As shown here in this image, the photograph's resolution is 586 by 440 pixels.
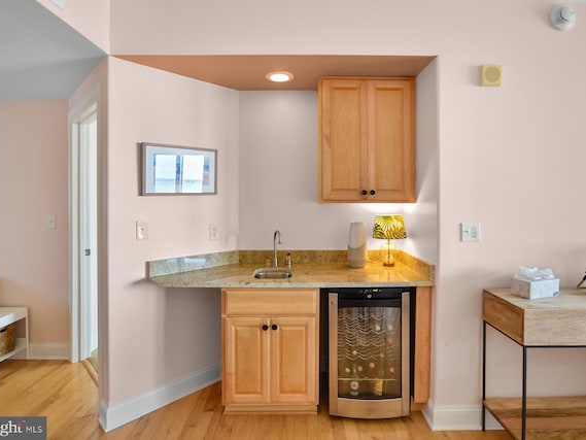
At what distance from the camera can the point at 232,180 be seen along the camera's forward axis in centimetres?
302

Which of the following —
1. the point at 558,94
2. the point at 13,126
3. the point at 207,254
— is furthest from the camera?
the point at 13,126

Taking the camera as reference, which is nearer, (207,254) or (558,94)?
(558,94)

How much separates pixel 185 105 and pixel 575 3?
2.54 metres

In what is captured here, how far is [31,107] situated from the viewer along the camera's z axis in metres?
3.38

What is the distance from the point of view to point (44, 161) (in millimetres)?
3385

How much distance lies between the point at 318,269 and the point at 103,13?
6.93 feet

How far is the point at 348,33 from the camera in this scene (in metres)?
2.30

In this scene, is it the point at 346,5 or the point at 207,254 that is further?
the point at 207,254

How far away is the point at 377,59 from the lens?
235 cm

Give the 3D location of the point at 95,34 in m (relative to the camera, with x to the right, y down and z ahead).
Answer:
(-1.12, -1.05, 2.20)

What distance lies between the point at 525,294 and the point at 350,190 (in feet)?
4.04

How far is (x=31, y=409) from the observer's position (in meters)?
2.60

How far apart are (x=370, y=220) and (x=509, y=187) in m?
1.04

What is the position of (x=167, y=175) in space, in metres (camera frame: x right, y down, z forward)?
(-0.85, -0.30, 2.60)

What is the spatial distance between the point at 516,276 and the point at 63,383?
325 centimetres

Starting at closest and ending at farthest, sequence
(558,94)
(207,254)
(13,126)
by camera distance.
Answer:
1. (558,94)
2. (207,254)
3. (13,126)

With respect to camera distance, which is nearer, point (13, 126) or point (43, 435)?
point (43, 435)

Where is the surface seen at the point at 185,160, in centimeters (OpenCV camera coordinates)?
(-75, -42, 270)

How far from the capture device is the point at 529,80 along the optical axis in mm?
2262

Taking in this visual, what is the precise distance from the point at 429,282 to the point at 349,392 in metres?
0.87

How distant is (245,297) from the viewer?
238 centimetres

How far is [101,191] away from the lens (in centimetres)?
243
